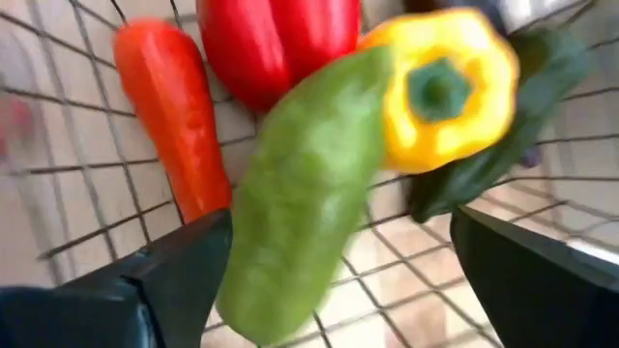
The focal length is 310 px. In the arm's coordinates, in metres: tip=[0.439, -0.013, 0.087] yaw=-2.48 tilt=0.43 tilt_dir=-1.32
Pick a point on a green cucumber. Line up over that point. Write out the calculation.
Green cucumber: pixel (301, 194)
Where the gripper would land: (338, 228)
Gap right in the picture ≈ -0.014 m
Gap up in the picture ≈ 0.012 m
Picture right, in the arm's axes = (cos(yaw), sin(yaw)) = (cos(-2.48), sin(-2.48)) = (-0.789, -0.614)
Picture up, in the arm's axes = (-sin(yaw), cos(yaw)) = (0.614, -0.789)
Move = gap right × picture right + gap up × picture up = -0.014 × (-0.789, -0.614) + 0.012 × (0.614, -0.789) = (0.018, -0.001) m
New position = tip + move = (0.439, -0.013) + (0.018, -0.001) = (0.457, -0.014) m
Length of the move = √(0.018² + (-0.001)²) = 0.018 m
Lined up before moving (within 0.02 m)? 0.018 < 0.02, so yes
